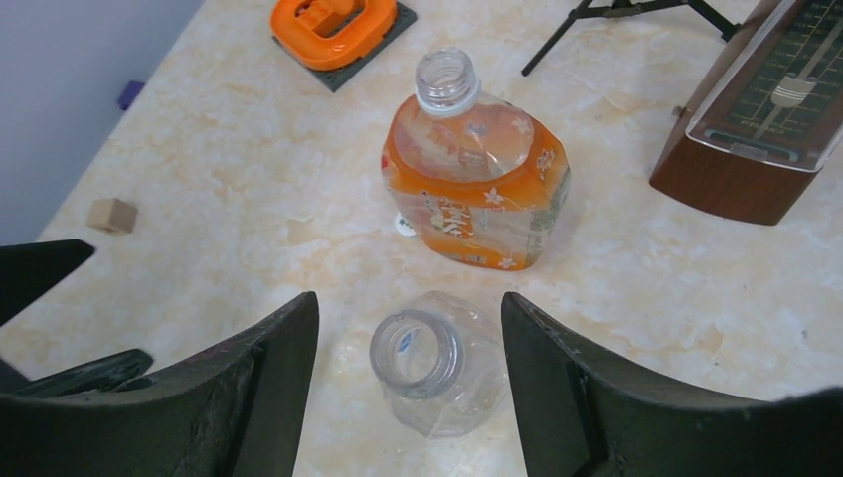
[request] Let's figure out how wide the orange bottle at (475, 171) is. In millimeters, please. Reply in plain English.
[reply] The breadth of the orange bottle at (475, 171) is about 129 mm.
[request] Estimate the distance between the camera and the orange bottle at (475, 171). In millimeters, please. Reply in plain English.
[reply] The distance between the lens and the orange bottle at (475, 171) is 226 mm.
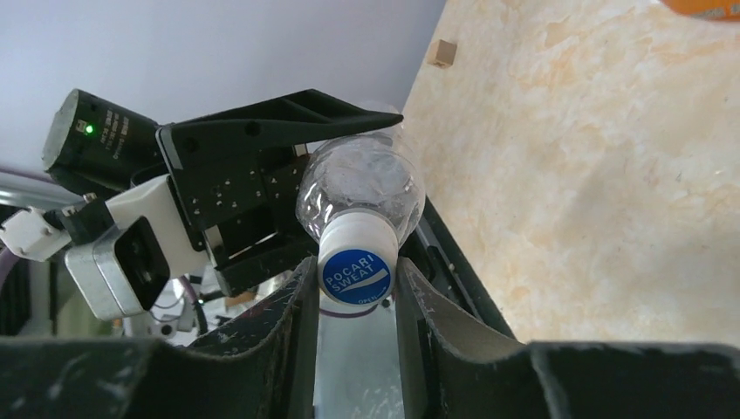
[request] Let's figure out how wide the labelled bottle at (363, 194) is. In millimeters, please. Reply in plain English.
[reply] The breadth of the labelled bottle at (363, 194) is about 56 mm.
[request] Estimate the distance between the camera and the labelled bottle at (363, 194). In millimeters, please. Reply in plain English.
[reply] The distance between the lens and the labelled bottle at (363, 194) is 164 mm.
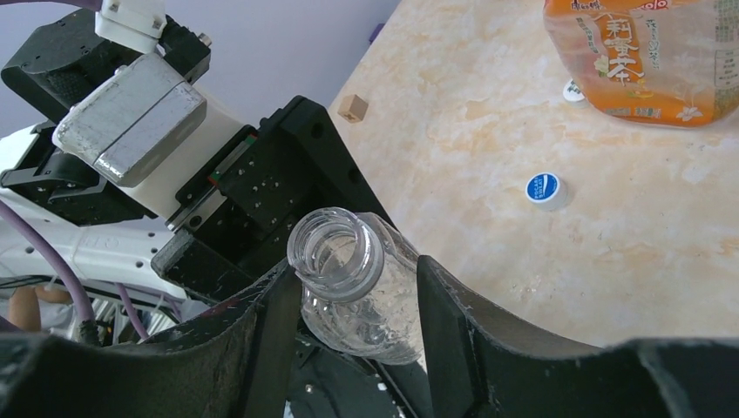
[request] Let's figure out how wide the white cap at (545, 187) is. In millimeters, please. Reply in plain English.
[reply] The breadth of the white cap at (545, 187) is about 33 mm.
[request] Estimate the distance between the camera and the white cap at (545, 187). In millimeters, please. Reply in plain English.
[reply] The distance between the lens and the white cap at (545, 187) is 313 mm.
